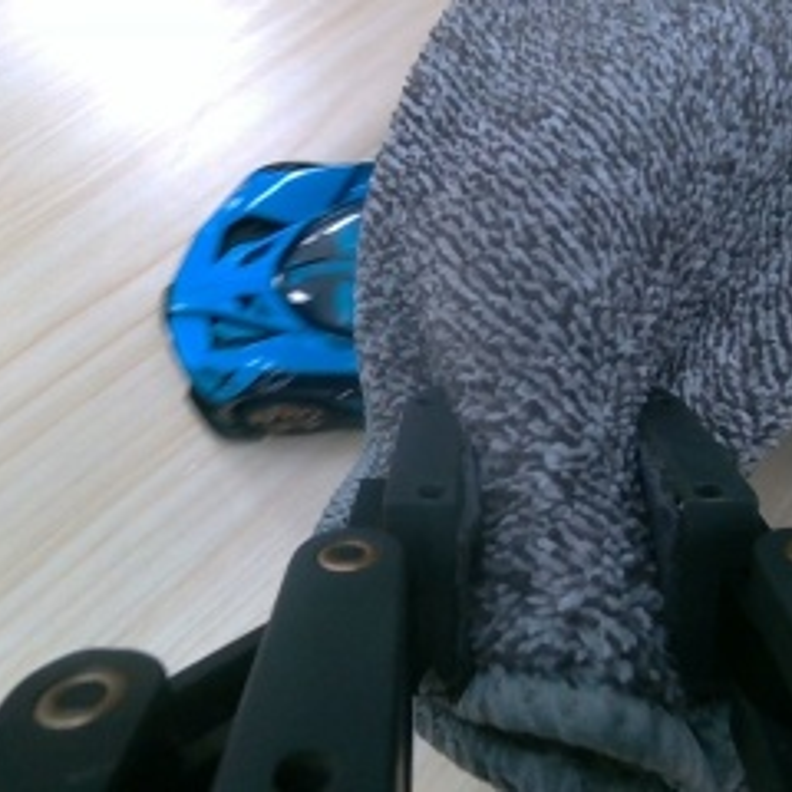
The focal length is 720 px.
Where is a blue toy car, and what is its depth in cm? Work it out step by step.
Location: (262, 298)
Opposite edges: (260, 435), (271, 168)
Size in pixels = √((271 - 260)² + (435 - 168)²) = 267 px
Actual size ≈ 6.8 cm
Depth = focal length × actual size / size in pixels = 720 × 6.8 / 267 = 18.3 cm
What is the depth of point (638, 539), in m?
0.075
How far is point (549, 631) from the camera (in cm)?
7.1
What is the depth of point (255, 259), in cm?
17.6
